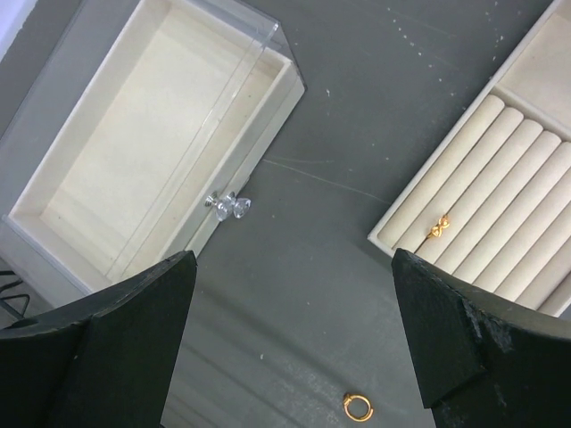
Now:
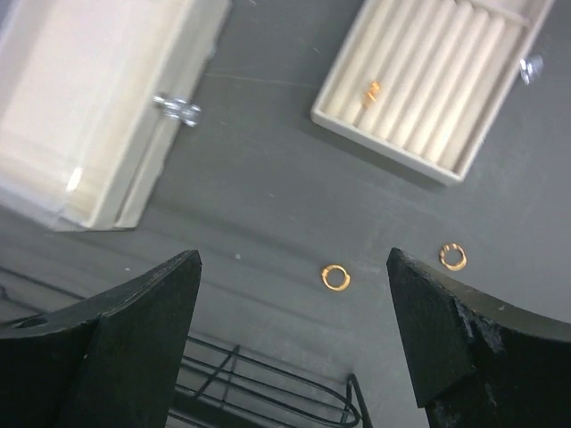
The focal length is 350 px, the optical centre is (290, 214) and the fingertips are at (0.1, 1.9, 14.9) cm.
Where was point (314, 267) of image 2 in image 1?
[337, 391]
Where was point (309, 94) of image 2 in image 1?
[373, 207]
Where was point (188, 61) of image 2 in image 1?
[249, 155]
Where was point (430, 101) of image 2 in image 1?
[507, 248]
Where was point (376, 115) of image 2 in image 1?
[439, 253]
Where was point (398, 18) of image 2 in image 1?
[488, 148]
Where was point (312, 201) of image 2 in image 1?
[350, 321]
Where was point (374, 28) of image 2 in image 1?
[459, 154]
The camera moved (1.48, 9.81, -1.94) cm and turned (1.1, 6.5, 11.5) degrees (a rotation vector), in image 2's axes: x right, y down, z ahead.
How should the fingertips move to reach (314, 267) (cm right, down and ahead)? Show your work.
In image 1: (337, 391)
Lens distortion: small
With the camera's turn undone = (337, 391) rotated by (-1.1, -6.5, -11.5) degrees = (332, 388)
Disparity in y = 388 - 267 = 121 px
Pixels from centre = 388 - 214 = 174 px
Depth = (focal length * move down - pixels from centre * move ahead) / disparity = (350 * 9.81 - 174 * (-1.94)) / 121 = (3433.5 - (-337.56)) / 121 = 3771.06 / 121 = 31.2 cm
Right of the camera = (x - centre x) * depth / focal length = (314 - 290) * 31.2 / 350 = 2.1 cm
Down from the camera = (y - centre y) * depth / focal length = (267 - 214) * 31.2 / 350 = 4.7 cm
From the fingertips = (right, down, depth) - fingertips = (2.1, 4.7, 31.2) - (0.1, 1.9, 14.9) = (2.0, 2.8, 16.3) cm
Between the fingers? no
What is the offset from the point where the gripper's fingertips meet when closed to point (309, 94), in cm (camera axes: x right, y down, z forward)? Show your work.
In image 1: (373, 207)
Lens distortion: small
With the camera's turn undone = (373, 207) rotated by (-1.1, -6.5, -11.5) degrees = (330, 202)
Disparity in y = 202 - 94 = 108 px
Pixels from centre = 202 - 214 = -12 px
Depth = (focal length * move down - pixels from centre * move ahead) / disparity = (350 * 9.81 - (-12) * (-1.94)) / 108 = (3433.5 - 23.28) / 108 = 3410.22 / 108 = 31.6 cm
Right of the camera = (x - centre x) * depth / focal length = (309 - 290) * 31.6 / 350 = 1.7 cm
Down from the camera = (y - centre y) * depth / focal length = (94 - 214) * 31.6 / 350 = -10.8 cm
From the fingertips = (right, down, depth) - fingertips = (1.7, -10.8, 31.6) - (0.1, 1.9, 14.9) = (1.6, -12.7, 16.7) cm
Between the fingers? no
